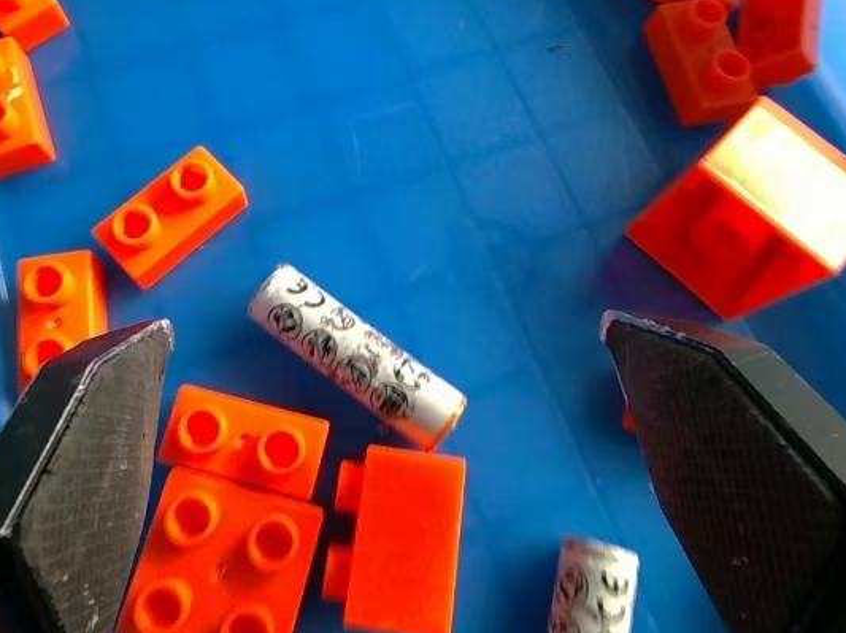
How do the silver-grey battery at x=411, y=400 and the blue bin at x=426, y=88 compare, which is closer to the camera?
silver-grey battery

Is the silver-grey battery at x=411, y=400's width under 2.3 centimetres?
yes

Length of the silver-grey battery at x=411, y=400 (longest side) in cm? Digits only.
4.8

